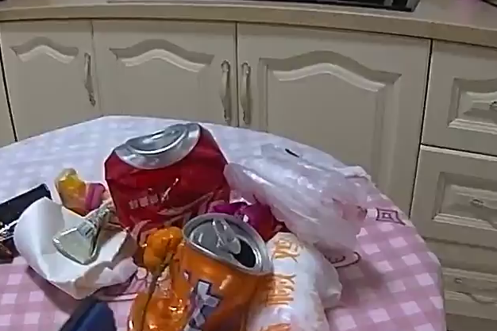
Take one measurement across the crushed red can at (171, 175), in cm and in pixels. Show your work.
True span ≈ 9.4 cm
Edge pixels: (110, 196), (225, 158)
Span in the image = sqrt((225 - 110)^2 + (196 - 158)^2) = 121 px
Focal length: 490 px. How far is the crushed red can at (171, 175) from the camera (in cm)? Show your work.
Distance from the camera = focal length * true span / span in the image = 490 * 9.4 / 121 = 38.1 cm
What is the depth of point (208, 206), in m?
0.373
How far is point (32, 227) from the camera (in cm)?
32.6
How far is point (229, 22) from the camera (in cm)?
100.7
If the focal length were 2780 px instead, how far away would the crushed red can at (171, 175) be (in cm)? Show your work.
Distance from the camera = focal length * true span / span in the image = 2780 * 9.4 / 121 = 216.0 cm
